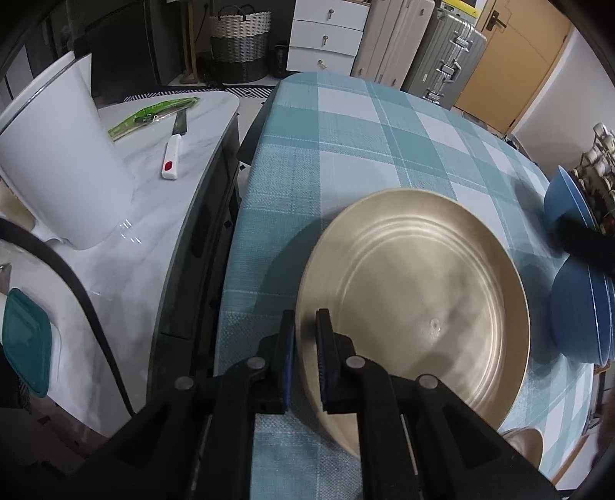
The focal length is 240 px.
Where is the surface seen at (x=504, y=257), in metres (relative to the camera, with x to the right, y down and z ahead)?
(0.169, 0.001, 0.147)

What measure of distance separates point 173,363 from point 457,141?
1.597 feet

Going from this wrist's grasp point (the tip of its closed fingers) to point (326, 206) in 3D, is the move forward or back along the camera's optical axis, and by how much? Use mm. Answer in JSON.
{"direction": "forward", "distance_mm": 42}

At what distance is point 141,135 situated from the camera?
297mm

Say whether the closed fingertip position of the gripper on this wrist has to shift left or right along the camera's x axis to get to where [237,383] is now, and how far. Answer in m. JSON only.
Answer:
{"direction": "left", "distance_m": 0.021}

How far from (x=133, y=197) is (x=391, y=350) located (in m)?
0.334

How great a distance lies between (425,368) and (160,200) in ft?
1.052

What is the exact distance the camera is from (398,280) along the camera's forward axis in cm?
15.0

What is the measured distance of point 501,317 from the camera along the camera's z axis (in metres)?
0.143

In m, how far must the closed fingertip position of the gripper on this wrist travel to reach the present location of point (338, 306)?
0.022

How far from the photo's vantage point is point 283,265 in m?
0.148

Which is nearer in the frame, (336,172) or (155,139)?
(336,172)

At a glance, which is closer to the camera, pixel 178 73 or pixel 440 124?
pixel 440 124

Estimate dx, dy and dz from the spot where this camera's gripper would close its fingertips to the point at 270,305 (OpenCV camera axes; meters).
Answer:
(-0.020, -0.005, 0.006)

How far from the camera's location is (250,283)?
0.140 meters

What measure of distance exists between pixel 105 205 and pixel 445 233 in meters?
0.351

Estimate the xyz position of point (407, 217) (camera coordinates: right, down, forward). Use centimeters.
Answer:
(7.7, -2.8, 16.3)

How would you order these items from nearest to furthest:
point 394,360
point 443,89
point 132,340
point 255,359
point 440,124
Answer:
point 255,359
point 394,360
point 132,340
point 440,124
point 443,89

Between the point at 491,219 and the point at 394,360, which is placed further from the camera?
the point at 491,219

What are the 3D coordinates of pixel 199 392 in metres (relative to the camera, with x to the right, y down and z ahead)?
(-0.036, 0.046, 0.064)

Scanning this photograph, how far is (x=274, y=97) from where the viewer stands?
23.8cm

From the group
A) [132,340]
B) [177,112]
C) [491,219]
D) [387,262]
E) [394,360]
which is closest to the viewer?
[394,360]

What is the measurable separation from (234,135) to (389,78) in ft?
3.609

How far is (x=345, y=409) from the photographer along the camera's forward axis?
6.5 centimetres

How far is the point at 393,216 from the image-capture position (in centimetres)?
16.0

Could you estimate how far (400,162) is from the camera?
8.28 inches
